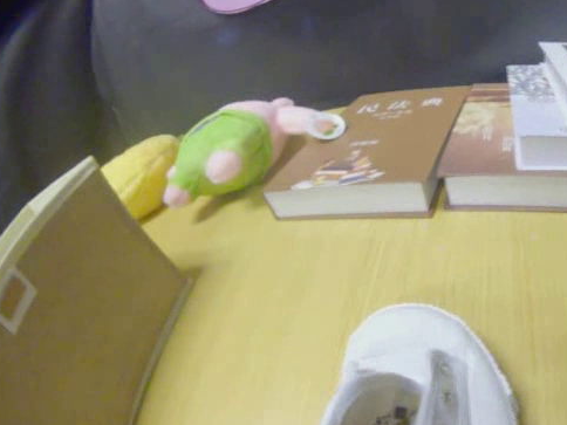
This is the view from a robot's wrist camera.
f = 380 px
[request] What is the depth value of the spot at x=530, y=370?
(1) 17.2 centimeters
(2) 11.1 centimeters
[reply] 1
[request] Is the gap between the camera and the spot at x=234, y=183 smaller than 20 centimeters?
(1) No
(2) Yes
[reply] 1
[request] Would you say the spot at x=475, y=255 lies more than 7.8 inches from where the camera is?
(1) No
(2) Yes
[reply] 2
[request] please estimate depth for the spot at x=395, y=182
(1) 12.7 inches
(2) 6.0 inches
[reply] 1
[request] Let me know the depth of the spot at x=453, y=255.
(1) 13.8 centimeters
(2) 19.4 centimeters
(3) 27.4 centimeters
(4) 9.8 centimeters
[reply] 3
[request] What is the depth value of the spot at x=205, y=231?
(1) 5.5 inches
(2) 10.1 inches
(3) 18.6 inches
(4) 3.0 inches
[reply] 3
